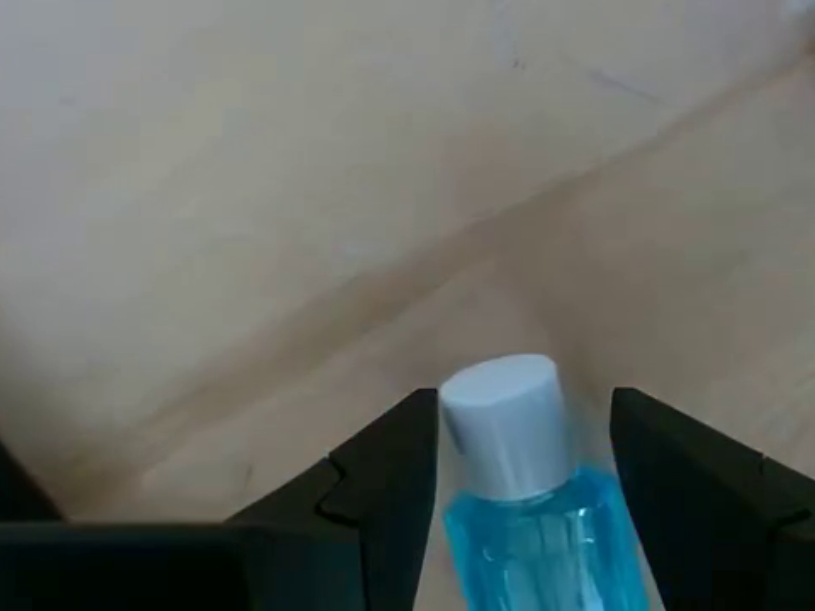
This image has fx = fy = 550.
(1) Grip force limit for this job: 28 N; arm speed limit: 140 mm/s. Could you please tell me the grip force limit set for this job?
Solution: The grip force limit is 28 N.
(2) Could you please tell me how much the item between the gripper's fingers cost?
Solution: I'm sorry, but the photo can't tell me its price.
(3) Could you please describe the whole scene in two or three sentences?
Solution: A clear bottle of bright blue liquid with a white cap sits between the two black fingers of a gripper. Behind it is a plain, pale beige surface with a soft brownish band running diagonally across it. The image is somewhat blurry, and the lower part of the bottle is out of view.
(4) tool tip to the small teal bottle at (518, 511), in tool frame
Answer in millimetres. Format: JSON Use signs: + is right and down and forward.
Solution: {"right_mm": -1, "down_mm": 19, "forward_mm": -9}
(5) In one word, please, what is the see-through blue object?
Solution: Bottle
